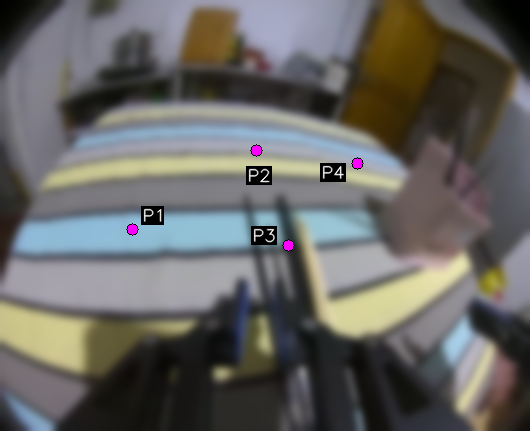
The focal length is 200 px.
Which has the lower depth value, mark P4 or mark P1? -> mark P1
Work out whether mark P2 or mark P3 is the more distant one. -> mark P2
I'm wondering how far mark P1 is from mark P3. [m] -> 0.15
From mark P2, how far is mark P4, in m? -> 0.20
